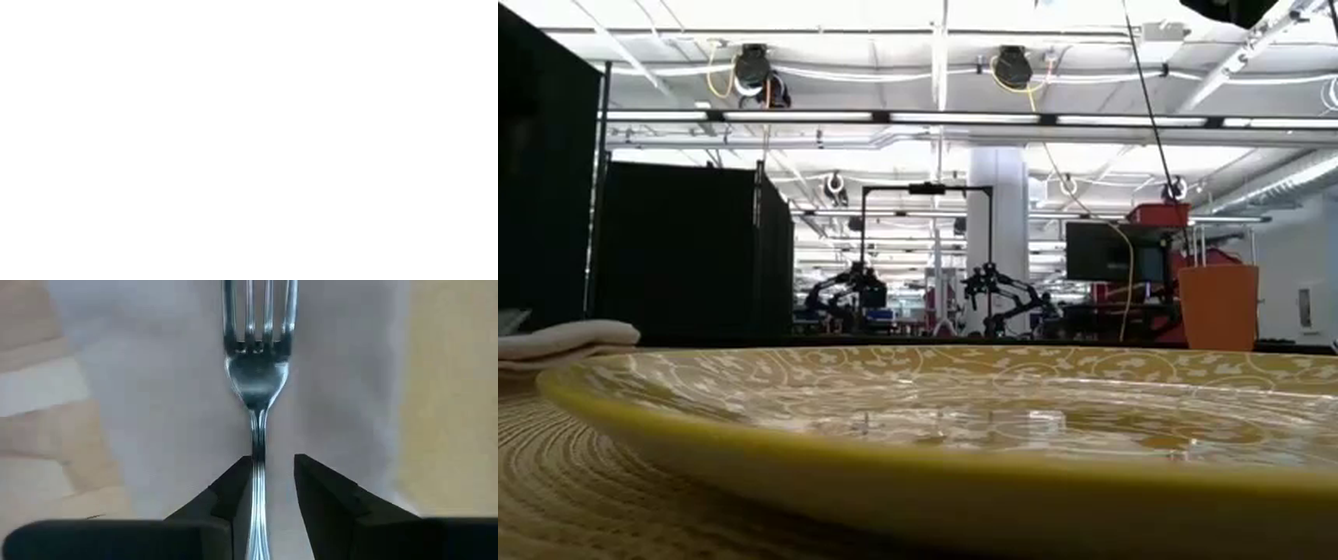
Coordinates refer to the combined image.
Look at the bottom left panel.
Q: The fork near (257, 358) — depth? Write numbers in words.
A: Eleven centimetres.
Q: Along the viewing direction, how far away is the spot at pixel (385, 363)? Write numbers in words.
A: Twelve centimetres.
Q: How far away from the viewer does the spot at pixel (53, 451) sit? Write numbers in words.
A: Twelve centimetres.
